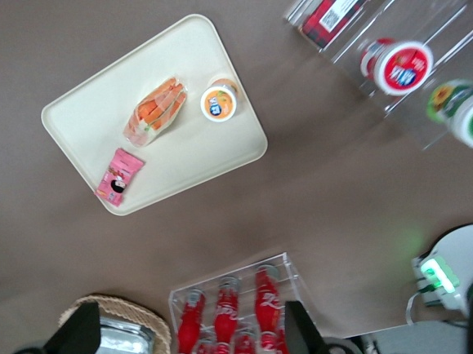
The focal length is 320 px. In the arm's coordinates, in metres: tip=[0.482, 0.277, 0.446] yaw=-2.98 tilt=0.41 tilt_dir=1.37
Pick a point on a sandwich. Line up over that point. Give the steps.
Sandwich: at (153, 110)
Where the gripper would land: (249, 99)
Error right in the image ≈ -0.139 m
Error up in the image ≈ 0.002 m
Image right, in the arm's axes = (cos(yaw), sin(yaw)) = (cos(-2.98), sin(-2.98)) = (-0.987, -0.161)
Image up, in the arm's axes = (-sin(yaw), cos(yaw)) = (0.161, -0.987)
Move = error right * image right + error up * image up = -0.139 * (-0.987, -0.161) + 0.002 * (0.161, -0.987) = (0.138, 0.020) m
Goal = tip + move = (0.482, 0.277) + (0.138, 0.020) = (0.620, 0.297) m
Distance to move = sqrt(0.138^2 + 0.020^2) = 0.139 m
Lined up already (within 0.02 m)? 0.139 >= 0.02, so no
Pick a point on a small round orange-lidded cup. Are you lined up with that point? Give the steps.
Small round orange-lidded cup: at (221, 100)
Where the gripper would land: (249, 99)
Error right in the image ≈ -0.037 m
Error up in the image ≈ 0.015 m
Image right, in the arm's axes = (cos(yaw), sin(yaw)) = (cos(-2.98), sin(-2.98)) = (-0.987, -0.161)
Image up, in the arm's axes = (-sin(yaw), cos(yaw)) = (0.161, -0.987)
Move = error right * image right + error up * image up = -0.037 * (-0.987, -0.161) + 0.015 * (0.161, -0.987) = (0.039, -0.009) m
Goal = tip + move = (0.482, 0.277) + (0.039, -0.009) = (0.521, 0.268) m
Distance to move = sqrt(0.039^2 + (-0.009)^2) = 0.040 m
Lined up (within 0.02 m)? 0.040 >= 0.02, so no
